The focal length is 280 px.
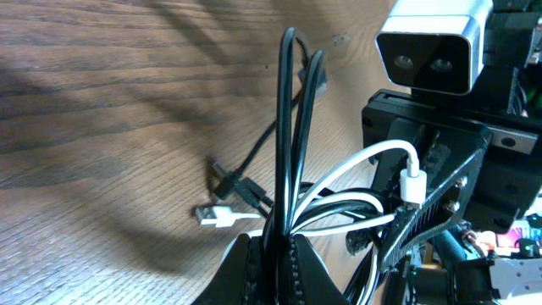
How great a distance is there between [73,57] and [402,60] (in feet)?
0.551

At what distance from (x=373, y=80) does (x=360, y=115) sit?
0.149 m

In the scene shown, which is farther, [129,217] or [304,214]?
[129,217]

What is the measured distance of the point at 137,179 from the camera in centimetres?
16.0

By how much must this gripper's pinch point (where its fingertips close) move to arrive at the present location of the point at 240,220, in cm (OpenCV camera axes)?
(-2.6, 2.1, 12.6)

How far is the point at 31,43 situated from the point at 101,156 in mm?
60

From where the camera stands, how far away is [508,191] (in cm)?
15.3

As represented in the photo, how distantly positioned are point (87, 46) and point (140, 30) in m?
0.036

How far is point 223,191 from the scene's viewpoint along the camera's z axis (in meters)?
0.211

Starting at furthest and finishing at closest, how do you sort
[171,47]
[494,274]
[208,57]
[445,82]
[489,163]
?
1. [494,274]
2. [208,57]
3. [171,47]
4. [489,163]
5. [445,82]

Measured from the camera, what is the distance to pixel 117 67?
0.158 m

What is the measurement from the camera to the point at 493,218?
6.29 inches

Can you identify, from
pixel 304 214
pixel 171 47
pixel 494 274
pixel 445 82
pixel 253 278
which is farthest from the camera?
pixel 494 274

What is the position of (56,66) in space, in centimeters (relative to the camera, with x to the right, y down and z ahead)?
(-10.7, -4.3, 13.4)

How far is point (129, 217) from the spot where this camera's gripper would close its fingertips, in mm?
98

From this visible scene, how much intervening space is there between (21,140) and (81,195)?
3.5 centimetres

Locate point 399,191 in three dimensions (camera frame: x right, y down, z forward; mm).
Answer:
(63, 19, 137)

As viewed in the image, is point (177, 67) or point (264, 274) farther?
point (177, 67)

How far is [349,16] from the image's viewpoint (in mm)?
524

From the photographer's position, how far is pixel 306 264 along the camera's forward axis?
0.066m

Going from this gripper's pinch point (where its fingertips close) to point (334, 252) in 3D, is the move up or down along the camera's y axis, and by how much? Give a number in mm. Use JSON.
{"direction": "down", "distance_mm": 92}

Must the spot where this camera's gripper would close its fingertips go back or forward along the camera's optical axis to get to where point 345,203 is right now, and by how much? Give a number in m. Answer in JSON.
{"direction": "forward", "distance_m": 0.024}

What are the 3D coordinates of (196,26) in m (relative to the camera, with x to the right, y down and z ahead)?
(-0.059, -0.097, 0.211)

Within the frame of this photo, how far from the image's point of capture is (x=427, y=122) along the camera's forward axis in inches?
6.01

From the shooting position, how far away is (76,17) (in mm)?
145

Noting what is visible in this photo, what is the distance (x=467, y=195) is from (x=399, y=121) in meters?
0.054

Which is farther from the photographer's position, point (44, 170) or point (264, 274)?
point (44, 170)
